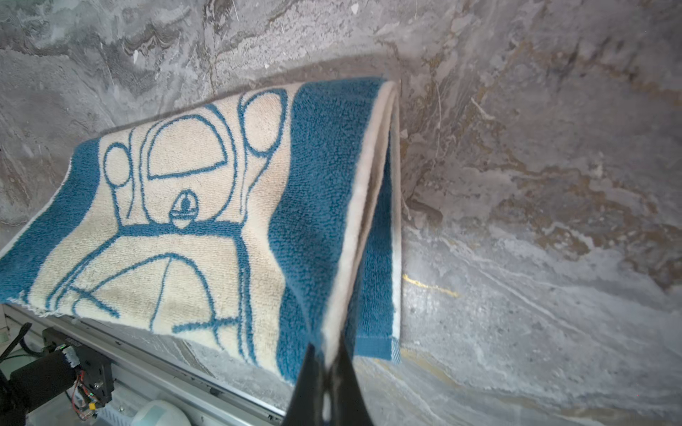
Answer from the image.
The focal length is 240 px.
Pixel (x=63, y=136) or pixel (x=471, y=50), which one's closer?
Pixel (x=471, y=50)
So which is further, pixel (x=95, y=242) or pixel (x=66, y=101)?
Pixel (x=66, y=101)
Is pixel (x=535, y=180) at less than 200 millimetres from the camera?
Yes
Give me the depth of pixel (x=364, y=185).
About 124 millimetres
Pixel (x=576, y=246) is how far from the camera?
About 133 millimetres
Give the 3D distance separating pixel (x=63, y=136) and pixel (x=535, y=180).
About 527 millimetres
